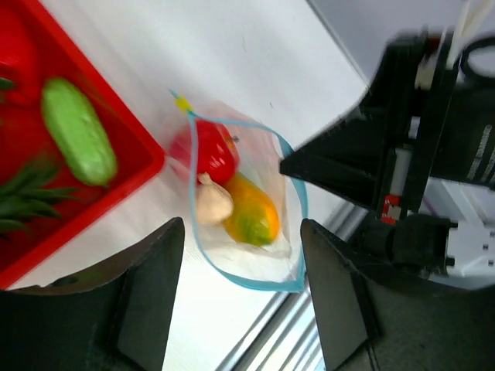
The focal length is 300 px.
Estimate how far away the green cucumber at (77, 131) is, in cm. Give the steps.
Real span ≈ 12.1 cm
Edges: (49, 81), (107, 183)
Apparent span = √((107 - 49)² + (183 - 81)²) = 117 px
Distance = focal length · real span / apparent span = 300 · 12.1 / 117 = 31.0 cm
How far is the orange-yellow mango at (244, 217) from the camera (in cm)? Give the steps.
Real span ≈ 6.5 cm
Edges: (228, 233), (267, 195)
Apparent span = √((267 - 228)² + (233 - 195)²) = 54 px
Distance = focal length · real span / apparent span = 300 · 6.5 / 54 = 36.1 cm
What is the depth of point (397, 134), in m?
0.166
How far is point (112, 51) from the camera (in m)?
0.381
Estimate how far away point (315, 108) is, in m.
0.514
